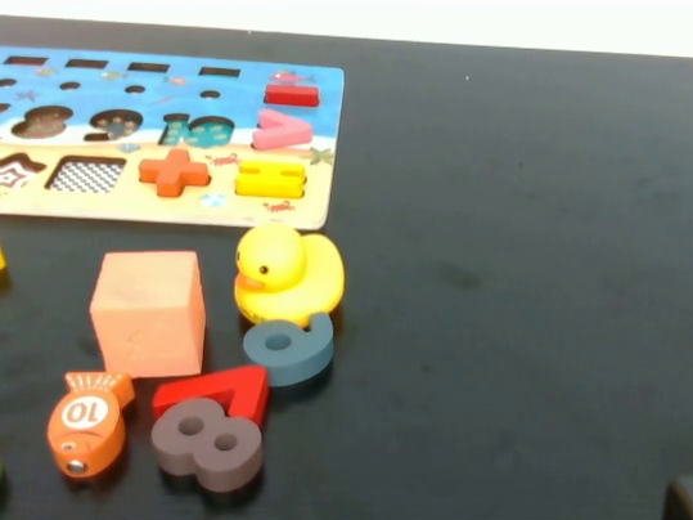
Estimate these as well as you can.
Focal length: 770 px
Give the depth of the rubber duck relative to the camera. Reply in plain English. Relative to the camera, the rubber duck sits at a depth of 318 millimeters.
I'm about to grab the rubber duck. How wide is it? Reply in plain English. The estimated width of the rubber duck is 46 millimeters.
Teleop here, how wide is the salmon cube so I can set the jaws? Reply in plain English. The salmon cube measures 45 millimeters across.
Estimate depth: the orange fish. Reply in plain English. The scene depth at the orange fish is 274 millimeters.
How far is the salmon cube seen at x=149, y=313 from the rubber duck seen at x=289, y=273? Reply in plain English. In the real scene, the salmon cube and the rubber duck are separated by 58 millimeters, point to point.
